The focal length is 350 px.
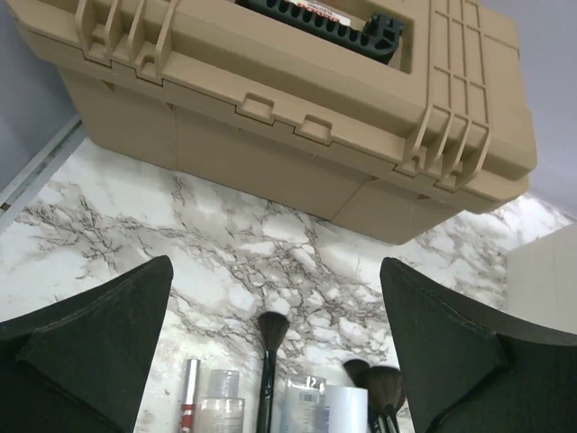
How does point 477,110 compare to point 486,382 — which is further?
point 477,110

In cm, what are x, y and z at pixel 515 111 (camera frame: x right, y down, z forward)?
(19.9, -9.7, 31.0)

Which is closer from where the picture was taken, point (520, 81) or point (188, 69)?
point (188, 69)

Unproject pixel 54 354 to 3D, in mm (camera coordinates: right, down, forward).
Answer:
(-51, 29, 76)

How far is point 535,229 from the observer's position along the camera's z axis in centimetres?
56.4

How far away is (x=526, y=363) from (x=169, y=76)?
278 millimetres

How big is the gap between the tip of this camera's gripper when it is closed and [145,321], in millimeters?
54

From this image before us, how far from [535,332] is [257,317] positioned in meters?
0.34

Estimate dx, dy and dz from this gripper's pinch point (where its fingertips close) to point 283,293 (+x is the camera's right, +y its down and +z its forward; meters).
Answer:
(-0.002, 0.065, 0.259)

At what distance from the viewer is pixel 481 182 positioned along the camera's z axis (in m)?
0.30

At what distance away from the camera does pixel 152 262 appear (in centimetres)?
13.5

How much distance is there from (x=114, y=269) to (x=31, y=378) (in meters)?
0.33

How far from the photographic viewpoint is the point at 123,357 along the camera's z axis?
107 mm

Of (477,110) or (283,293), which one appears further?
(283,293)

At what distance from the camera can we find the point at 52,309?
0.296 ft

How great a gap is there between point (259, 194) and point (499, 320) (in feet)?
1.22

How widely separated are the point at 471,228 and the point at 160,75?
1.538ft

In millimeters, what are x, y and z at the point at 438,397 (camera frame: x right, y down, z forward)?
(39, 47, 93)

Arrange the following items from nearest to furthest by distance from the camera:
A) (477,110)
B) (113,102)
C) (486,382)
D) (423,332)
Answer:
(486,382)
(423,332)
(477,110)
(113,102)

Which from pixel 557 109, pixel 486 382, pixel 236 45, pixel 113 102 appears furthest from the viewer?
pixel 557 109

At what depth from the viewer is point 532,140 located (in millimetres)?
302

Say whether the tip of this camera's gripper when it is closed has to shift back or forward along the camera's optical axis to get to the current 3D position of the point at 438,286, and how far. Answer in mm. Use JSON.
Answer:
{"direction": "back", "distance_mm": 39}

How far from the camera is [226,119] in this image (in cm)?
29.2

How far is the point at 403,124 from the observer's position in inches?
10.99

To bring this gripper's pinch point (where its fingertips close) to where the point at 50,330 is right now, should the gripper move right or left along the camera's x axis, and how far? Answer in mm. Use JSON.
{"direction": "left", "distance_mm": 45}

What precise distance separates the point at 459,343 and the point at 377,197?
0.30m

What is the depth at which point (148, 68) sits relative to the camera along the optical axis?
0.27 m
